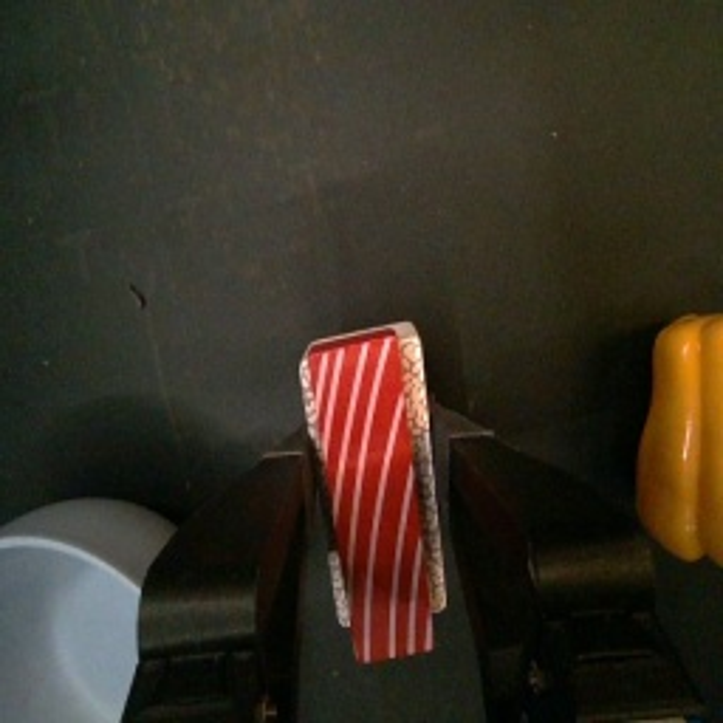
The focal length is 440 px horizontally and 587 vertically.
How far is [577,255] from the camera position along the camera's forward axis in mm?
163

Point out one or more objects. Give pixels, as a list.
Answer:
- bowl [74, 597]

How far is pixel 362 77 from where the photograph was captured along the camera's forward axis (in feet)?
0.530

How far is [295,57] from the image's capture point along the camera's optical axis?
0.163 metres

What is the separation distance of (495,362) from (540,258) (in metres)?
0.034

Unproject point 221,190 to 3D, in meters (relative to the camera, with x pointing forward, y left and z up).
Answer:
(0.173, 0.056, 0.051)

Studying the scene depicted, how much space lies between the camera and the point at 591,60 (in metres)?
0.152

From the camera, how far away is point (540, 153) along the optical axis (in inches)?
6.25

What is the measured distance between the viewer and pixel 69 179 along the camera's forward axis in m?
0.179

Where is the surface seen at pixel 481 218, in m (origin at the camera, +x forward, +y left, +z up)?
(0.165, -0.044, 0.041)

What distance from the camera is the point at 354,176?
0.550 feet

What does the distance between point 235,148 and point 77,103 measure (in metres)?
0.066

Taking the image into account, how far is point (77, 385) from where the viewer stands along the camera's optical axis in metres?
0.192

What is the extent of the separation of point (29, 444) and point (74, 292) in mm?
60

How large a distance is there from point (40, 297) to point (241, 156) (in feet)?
0.328
